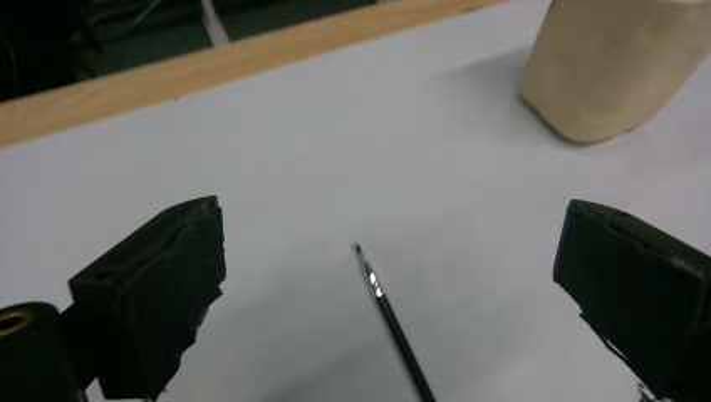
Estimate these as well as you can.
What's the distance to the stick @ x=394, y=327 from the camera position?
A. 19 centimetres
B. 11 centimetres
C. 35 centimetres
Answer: A
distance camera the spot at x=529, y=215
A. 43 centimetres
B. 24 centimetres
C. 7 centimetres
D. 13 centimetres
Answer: B
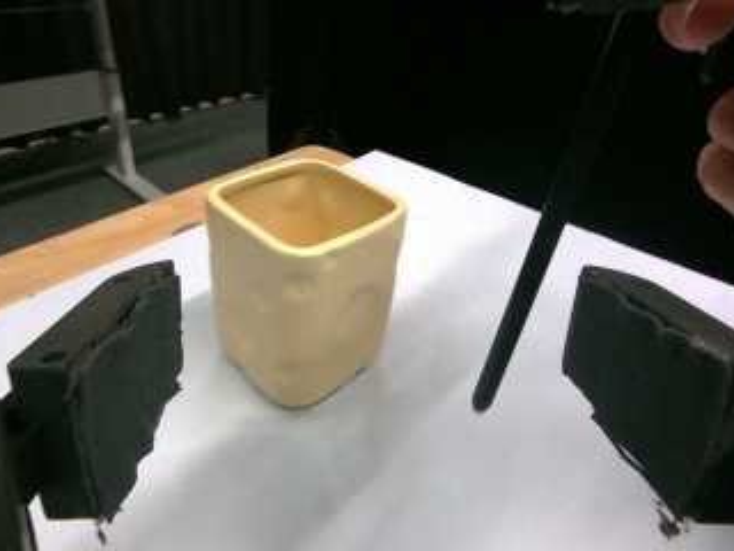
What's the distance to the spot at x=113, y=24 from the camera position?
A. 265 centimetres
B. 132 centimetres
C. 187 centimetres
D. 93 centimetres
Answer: C
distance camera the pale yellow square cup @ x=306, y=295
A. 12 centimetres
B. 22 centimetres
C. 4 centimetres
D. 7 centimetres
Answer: B
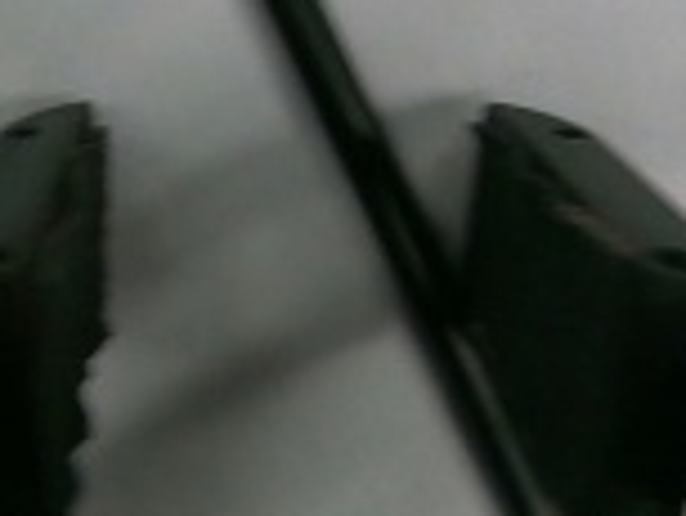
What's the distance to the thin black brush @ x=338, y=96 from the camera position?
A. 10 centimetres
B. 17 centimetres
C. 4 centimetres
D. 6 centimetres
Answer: A
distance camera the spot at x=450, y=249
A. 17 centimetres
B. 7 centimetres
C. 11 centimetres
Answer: C
